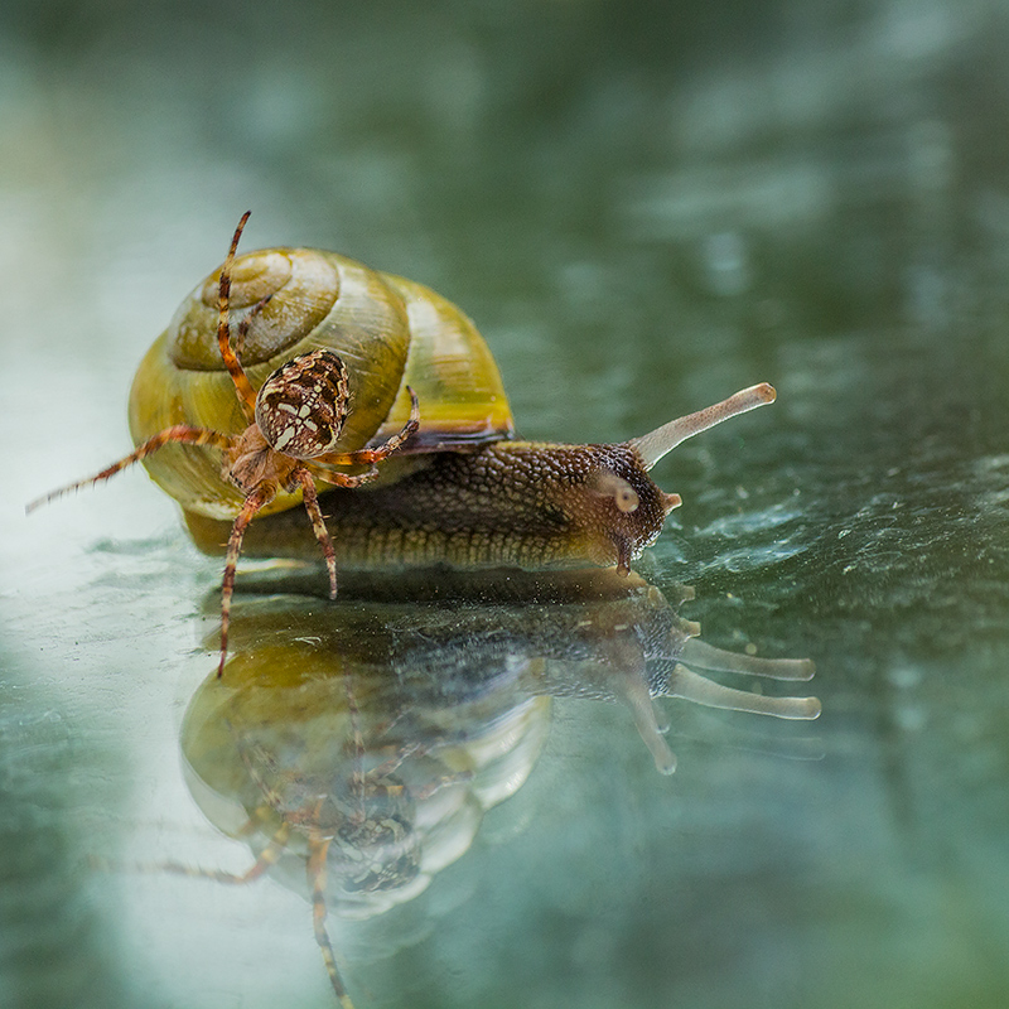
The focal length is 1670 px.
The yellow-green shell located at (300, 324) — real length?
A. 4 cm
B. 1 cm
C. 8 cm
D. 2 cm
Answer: D. 2 cm
